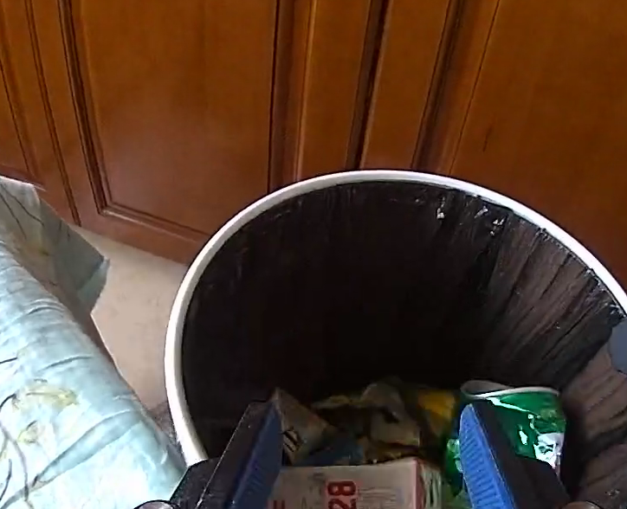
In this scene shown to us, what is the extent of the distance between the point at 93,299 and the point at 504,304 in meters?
0.361

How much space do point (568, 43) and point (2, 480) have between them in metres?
0.487

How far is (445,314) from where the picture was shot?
11.34 inches

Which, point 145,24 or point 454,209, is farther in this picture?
point 145,24

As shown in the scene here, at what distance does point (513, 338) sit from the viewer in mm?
272

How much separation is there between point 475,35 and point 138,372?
600mm

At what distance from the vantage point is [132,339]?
2.445 feet

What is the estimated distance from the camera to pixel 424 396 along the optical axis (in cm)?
28.7

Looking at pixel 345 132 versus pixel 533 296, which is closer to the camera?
pixel 533 296

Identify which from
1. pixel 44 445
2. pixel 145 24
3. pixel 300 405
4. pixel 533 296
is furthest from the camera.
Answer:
pixel 145 24

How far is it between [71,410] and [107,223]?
669 mm

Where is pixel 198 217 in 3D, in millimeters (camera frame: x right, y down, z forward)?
(-157, -51, 717)

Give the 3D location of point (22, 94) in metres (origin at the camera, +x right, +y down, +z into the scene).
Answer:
(-0.428, -0.235, 0.676)

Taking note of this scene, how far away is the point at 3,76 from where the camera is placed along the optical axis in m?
0.665

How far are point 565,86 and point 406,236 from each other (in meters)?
0.273

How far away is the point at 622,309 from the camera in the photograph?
0.212 m

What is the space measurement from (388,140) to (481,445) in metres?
0.463

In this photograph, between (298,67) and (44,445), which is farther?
(298,67)

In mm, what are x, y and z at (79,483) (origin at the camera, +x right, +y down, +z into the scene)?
(-86, 81, 167)

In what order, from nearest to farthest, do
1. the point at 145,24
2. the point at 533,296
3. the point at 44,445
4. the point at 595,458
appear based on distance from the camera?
the point at 44,445 → the point at 595,458 → the point at 533,296 → the point at 145,24

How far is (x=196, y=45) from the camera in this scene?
53.1 centimetres

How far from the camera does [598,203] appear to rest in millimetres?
487

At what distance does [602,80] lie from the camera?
1.325 feet
